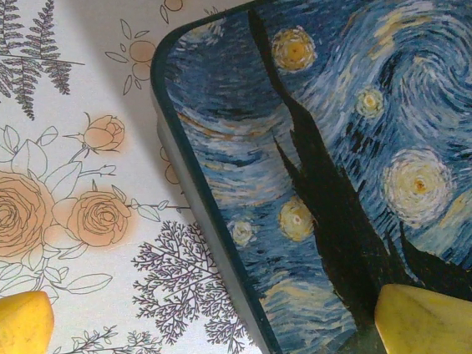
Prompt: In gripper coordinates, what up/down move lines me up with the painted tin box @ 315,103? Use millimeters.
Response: Up by 51 mm.

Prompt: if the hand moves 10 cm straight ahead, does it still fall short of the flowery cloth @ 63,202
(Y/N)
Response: N.

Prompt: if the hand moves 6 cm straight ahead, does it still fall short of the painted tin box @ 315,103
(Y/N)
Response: N.

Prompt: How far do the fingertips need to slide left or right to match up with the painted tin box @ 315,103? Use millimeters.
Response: Right by 31 mm.

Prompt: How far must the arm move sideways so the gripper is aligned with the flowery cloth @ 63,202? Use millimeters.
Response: Left by 69 mm.

